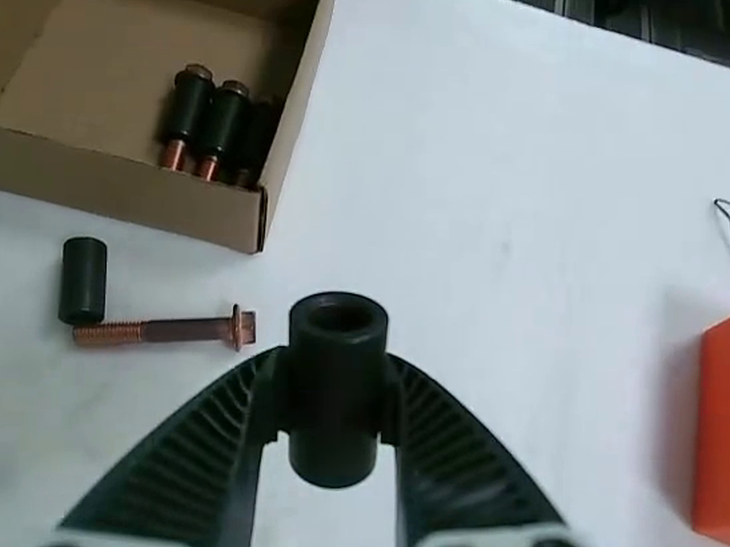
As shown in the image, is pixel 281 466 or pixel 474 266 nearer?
pixel 281 466

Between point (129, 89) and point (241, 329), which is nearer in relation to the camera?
point (241, 329)

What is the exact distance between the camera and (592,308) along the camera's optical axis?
300mm

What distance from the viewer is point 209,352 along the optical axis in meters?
0.256

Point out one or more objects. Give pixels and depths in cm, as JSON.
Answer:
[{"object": "black sleeve", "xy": [337, 405], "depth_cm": 12.7}]

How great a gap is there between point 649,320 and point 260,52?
0.819ft

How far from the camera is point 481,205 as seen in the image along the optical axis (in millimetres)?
317

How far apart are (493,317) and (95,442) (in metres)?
0.181

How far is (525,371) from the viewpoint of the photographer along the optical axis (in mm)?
278

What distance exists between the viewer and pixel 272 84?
0.326m

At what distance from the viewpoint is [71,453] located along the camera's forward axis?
8.98 inches

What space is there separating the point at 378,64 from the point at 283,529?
25.3 cm

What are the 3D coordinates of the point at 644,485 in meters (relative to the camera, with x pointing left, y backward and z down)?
(-0.122, -0.264, 0.092)

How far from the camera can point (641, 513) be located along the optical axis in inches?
10.14

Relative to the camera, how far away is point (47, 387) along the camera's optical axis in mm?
237

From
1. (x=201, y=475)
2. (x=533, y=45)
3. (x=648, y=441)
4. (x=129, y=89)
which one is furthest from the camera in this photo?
(x=533, y=45)

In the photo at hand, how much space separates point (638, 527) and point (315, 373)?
0.200m

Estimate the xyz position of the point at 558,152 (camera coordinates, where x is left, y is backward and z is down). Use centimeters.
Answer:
(-10.9, -34.3, -6.8)
